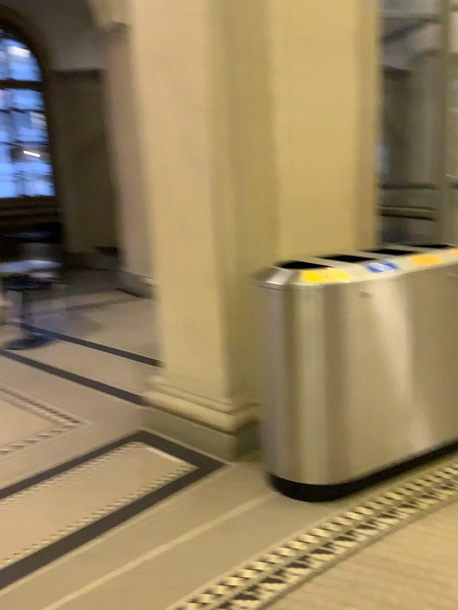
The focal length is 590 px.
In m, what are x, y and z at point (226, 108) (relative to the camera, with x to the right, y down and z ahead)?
(-0.01, -0.95, 2.83)

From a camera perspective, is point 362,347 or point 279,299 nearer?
point 279,299

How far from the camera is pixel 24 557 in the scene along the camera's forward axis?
2267mm

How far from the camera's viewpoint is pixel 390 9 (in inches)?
126

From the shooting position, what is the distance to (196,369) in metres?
3.09

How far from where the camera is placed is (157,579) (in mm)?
2102

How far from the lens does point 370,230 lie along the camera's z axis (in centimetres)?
355

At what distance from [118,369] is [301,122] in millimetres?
2214

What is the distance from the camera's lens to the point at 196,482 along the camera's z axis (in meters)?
2.74

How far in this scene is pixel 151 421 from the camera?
3349 millimetres

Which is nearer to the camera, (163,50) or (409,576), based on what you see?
(409,576)

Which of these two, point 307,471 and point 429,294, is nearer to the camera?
point 307,471

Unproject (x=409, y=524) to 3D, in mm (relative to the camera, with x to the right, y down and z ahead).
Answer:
(721, 875, 2338)

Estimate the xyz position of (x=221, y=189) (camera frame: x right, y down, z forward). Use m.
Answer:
(-0.04, -0.58, 2.92)

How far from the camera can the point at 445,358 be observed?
2888mm

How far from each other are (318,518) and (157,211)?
1.65 metres

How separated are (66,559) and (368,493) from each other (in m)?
1.27

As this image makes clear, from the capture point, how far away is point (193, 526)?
7.89 feet

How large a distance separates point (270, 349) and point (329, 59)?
158 centimetres

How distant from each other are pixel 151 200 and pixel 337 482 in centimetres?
165

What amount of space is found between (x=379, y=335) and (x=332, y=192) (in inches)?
37.8

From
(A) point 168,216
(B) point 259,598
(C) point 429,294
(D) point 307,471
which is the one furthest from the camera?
(A) point 168,216

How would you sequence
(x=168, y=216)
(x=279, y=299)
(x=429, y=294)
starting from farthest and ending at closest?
(x=168, y=216) → (x=429, y=294) → (x=279, y=299)
